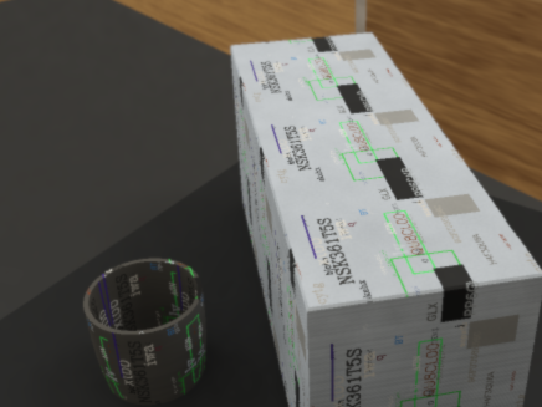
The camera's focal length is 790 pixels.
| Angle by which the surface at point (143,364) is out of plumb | 2 deg |
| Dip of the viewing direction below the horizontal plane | 33 deg |
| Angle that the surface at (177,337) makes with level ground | 89 deg |
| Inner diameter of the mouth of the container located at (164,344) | 0.046m |
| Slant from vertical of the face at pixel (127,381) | 5 deg |
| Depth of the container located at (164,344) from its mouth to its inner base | 0.039m |
